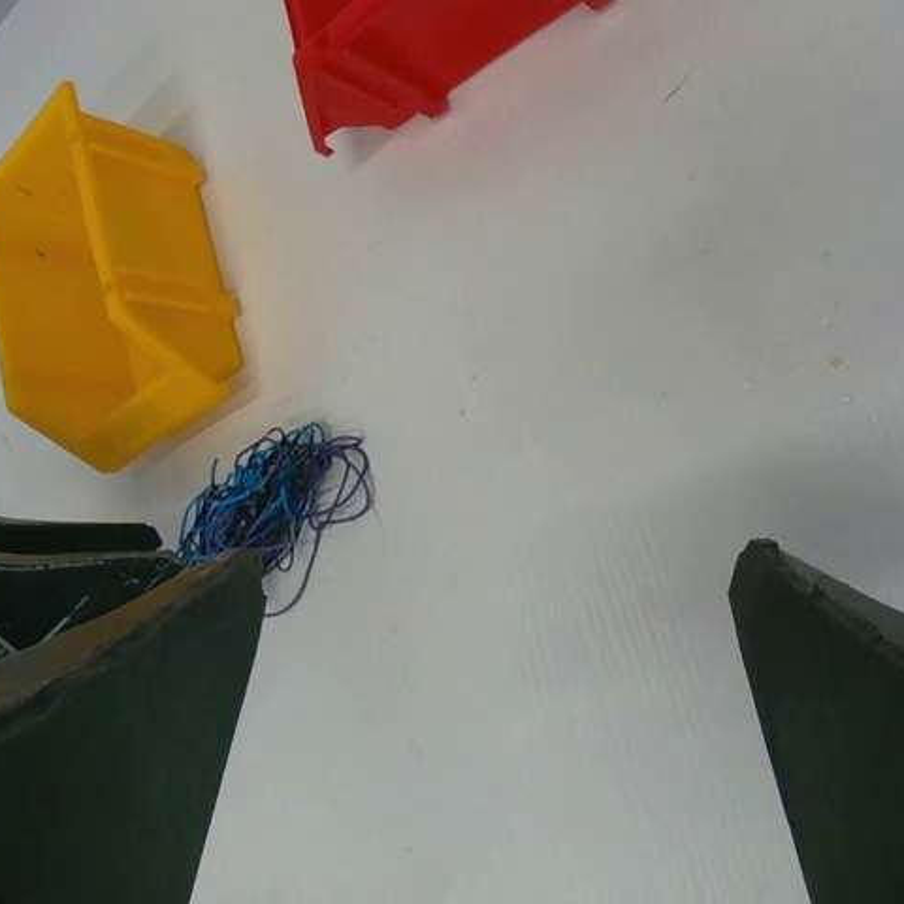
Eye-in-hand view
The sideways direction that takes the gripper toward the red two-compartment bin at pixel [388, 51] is left.
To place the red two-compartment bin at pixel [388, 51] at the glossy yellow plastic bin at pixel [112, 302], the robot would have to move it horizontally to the left in the image.
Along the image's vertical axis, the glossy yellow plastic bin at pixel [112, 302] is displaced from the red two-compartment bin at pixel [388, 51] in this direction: down.
